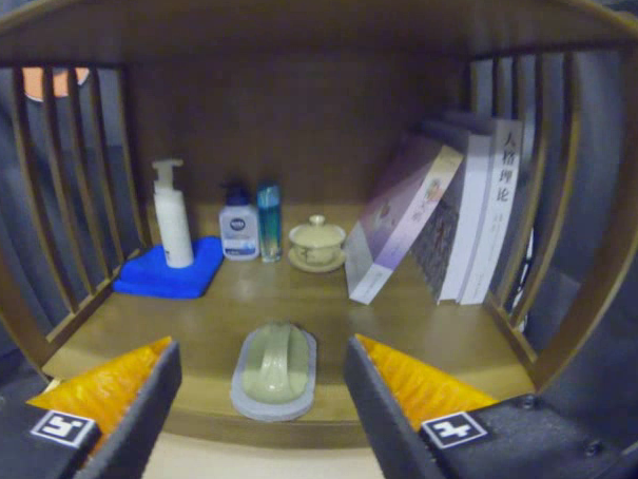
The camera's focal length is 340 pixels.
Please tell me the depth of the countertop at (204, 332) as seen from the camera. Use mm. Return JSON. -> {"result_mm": 368}
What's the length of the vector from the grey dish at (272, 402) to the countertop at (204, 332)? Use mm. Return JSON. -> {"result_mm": 156}
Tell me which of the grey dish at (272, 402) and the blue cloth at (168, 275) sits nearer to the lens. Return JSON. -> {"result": "grey dish"}
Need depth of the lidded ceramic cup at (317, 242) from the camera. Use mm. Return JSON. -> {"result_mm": 474}
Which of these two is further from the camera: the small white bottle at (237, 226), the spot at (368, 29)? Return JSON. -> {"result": "small white bottle at (237, 226)"}
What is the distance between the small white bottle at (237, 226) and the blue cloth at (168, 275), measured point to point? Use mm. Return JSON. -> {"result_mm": 136}
